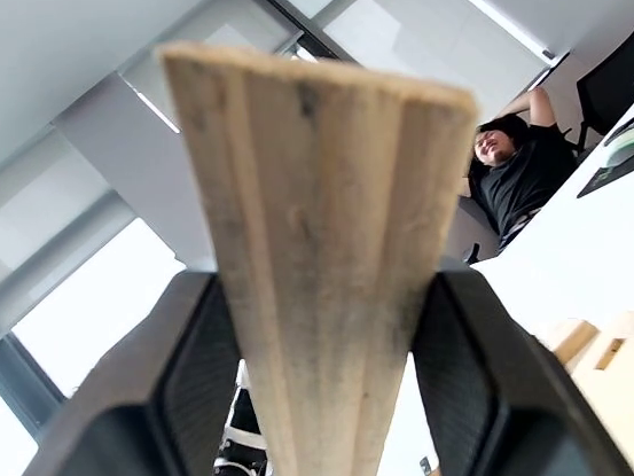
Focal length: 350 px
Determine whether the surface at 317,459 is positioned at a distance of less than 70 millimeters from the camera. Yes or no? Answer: No
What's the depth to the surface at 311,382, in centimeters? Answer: 9 centimeters
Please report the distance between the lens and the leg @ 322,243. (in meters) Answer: 0.07 meters
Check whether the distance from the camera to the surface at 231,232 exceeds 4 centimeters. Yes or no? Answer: Yes
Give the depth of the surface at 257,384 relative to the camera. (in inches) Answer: 4 inches
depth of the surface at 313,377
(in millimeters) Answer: 87 millimeters
